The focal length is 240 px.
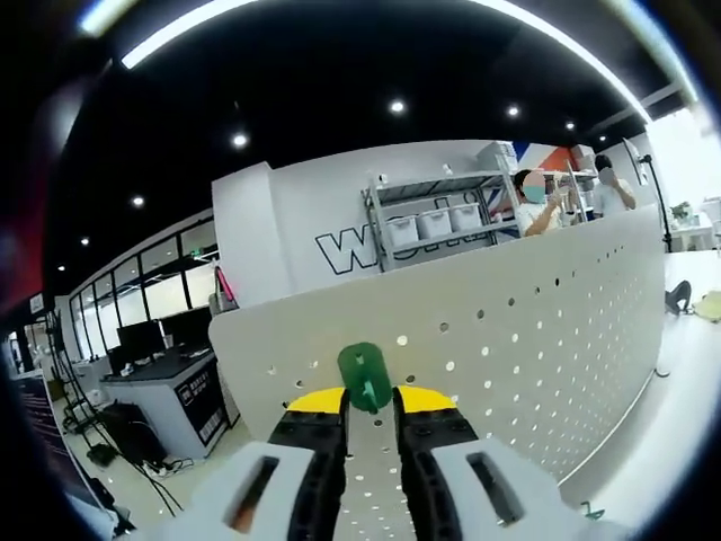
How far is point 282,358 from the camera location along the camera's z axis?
125mm

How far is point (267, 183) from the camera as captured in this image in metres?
2.211

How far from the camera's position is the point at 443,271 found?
0.431ft

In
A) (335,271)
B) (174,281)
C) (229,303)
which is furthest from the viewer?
(174,281)

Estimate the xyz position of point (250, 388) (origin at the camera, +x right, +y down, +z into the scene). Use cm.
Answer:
(-7.2, 7.0, 12.4)

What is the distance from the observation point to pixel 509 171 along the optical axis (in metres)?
2.130

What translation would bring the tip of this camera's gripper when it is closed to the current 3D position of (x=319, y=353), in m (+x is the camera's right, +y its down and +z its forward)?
(-0.024, -0.007, 0.002)

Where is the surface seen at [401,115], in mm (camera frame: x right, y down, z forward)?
(431, -1998, 2457)

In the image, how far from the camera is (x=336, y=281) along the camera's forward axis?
8.385 ft

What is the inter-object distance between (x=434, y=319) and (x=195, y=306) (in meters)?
3.629

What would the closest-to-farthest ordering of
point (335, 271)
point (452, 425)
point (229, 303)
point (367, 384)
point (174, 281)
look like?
point (452, 425) < point (367, 384) < point (229, 303) < point (335, 271) < point (174, 281)

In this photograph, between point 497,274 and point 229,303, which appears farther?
point 229,303

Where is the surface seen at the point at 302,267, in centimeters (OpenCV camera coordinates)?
(-70.1, -9.2, 252.7)

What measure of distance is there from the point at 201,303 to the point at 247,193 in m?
1.747

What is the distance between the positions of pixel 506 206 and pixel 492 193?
26.8cm

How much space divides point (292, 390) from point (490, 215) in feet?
10.219

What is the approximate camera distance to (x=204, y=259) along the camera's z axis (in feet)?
9.154

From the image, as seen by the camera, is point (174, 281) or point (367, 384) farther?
point (174, 281)

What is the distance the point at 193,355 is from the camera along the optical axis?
1.628 meters

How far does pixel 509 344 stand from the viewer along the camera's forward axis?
5.36 inches

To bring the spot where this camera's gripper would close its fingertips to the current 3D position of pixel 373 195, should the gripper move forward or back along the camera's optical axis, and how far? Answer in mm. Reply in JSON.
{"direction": "forward", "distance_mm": 1797}

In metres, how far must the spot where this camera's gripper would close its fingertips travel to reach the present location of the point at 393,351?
0.020

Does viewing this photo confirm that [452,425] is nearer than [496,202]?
Yes

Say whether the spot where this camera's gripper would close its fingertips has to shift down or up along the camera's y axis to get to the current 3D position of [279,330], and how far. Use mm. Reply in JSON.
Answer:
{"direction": "up", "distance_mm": 20}

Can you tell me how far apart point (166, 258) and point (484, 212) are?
4.678m

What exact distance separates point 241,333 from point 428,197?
9.235 ft

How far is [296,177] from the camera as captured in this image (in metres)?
2.538
